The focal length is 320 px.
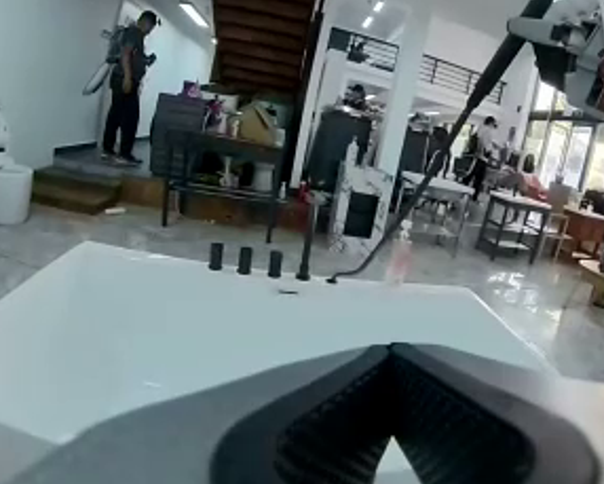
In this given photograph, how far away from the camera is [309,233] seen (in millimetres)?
1095

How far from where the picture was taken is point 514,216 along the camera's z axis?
3.434 metres

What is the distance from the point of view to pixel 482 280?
2.815 meters

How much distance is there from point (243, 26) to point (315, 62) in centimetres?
150.7

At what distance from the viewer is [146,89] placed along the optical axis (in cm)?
502.5

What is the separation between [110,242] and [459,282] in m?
2.964

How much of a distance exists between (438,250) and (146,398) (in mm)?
3426

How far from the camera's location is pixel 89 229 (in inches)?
100.91

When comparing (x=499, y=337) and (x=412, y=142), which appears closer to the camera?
(x=499, y=337)

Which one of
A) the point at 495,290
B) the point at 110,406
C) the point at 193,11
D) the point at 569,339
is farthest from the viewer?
the point at 193,11

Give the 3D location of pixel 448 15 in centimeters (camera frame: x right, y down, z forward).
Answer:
(157.0, -256.4, 278.9)

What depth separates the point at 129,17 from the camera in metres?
3.782

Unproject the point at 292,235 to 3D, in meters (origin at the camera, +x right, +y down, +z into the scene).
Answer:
(-0.097, -0.062, 3.237)

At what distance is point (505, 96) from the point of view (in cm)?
552.8

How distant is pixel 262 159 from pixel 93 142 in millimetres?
2937

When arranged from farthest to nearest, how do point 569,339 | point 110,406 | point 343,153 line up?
point 343,153 > point 569,339 > point 110,406

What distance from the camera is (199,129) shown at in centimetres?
315.0

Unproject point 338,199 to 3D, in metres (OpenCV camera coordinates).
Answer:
(0.331, -0.384, 2.890)

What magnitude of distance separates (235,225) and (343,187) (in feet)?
3.809

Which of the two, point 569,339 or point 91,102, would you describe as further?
point 91,102

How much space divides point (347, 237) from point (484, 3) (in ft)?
9.844

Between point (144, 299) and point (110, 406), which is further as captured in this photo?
point (144, 299)

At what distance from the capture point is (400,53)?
284.1 centimetres
